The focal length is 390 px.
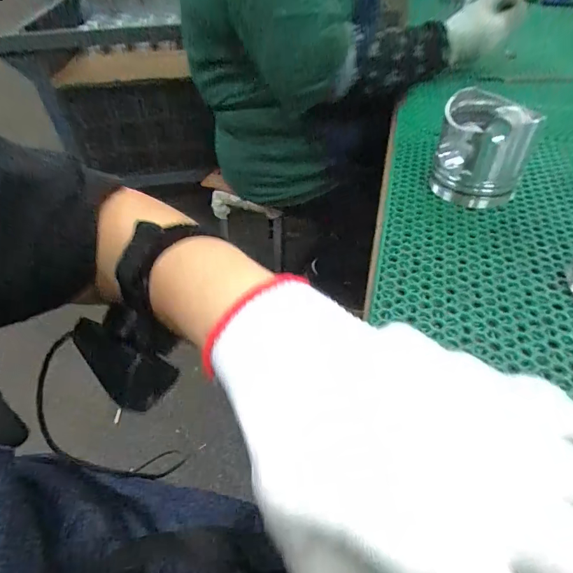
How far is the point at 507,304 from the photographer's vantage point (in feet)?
1.075

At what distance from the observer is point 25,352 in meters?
0.304

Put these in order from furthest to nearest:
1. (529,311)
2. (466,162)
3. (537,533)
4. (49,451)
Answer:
1. (466,162)
2. (49,451)
3. (529,311)
4. (537,533)

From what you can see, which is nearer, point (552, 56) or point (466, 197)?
point (466, 197)

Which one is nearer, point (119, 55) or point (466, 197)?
point (466, 197)

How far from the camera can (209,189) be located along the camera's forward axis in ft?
3.426

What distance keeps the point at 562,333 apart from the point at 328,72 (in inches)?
20.30

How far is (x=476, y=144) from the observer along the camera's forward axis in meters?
0.385

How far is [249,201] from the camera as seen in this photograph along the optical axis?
1.011 m

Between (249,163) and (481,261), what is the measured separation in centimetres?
63.2

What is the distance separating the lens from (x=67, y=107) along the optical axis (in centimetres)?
110.0

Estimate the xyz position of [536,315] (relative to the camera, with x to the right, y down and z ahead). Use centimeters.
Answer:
(20.3, 2.4, 31.5)

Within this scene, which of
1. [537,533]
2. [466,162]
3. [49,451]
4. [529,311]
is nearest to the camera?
[537,533]

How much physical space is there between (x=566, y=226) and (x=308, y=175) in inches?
23.38

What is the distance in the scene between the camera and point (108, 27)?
130.2cm

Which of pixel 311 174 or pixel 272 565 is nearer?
pixel 272 565

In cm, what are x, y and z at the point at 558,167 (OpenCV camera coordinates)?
(32.8, -14.4, 46.9)

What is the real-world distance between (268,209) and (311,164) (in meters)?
0.200

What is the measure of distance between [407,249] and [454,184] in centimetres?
11.5

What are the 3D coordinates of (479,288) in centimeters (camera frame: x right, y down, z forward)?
(17.0, 0.2, 34.1)

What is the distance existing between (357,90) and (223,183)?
1.400ft

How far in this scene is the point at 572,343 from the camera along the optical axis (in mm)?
294

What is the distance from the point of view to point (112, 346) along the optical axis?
0.218m
